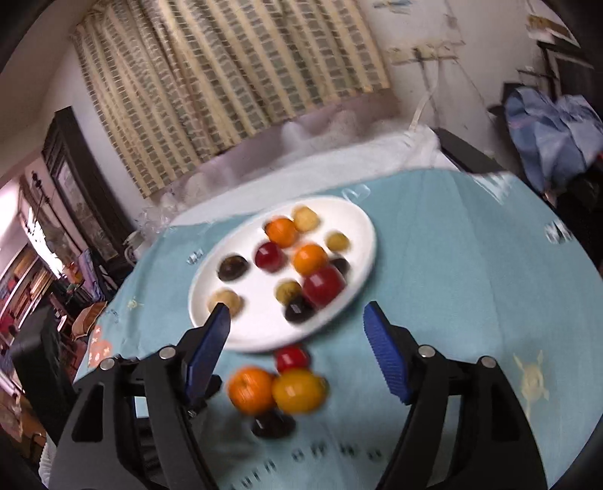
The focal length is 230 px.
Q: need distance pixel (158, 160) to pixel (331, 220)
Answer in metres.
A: 1.167 m
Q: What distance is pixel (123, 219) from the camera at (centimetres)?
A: 133.5 cm
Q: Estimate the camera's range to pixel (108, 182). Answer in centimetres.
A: 122.9 cm
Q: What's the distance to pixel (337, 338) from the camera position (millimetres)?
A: 201 mm
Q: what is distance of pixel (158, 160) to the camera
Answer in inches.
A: 40.9 in
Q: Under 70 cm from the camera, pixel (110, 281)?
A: no
